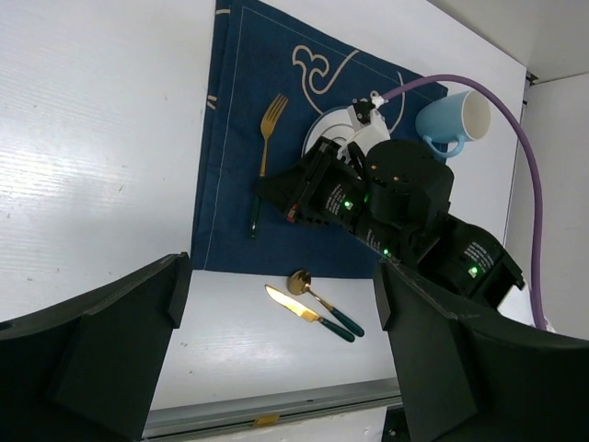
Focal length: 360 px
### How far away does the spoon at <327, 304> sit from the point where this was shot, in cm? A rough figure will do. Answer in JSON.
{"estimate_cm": 58}

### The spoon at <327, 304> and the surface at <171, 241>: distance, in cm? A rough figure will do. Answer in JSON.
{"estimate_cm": 26}

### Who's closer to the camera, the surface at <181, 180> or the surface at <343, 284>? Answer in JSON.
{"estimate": "surface at <181, 180>"}

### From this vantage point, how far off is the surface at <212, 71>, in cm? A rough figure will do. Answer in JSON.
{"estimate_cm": 46}

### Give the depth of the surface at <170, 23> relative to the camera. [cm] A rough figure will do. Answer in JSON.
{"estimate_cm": 43}

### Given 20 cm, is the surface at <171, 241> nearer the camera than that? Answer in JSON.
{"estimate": false}

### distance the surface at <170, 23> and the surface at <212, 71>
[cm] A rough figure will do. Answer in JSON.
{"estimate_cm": 7}

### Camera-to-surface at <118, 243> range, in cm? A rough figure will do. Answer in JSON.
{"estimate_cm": 42}

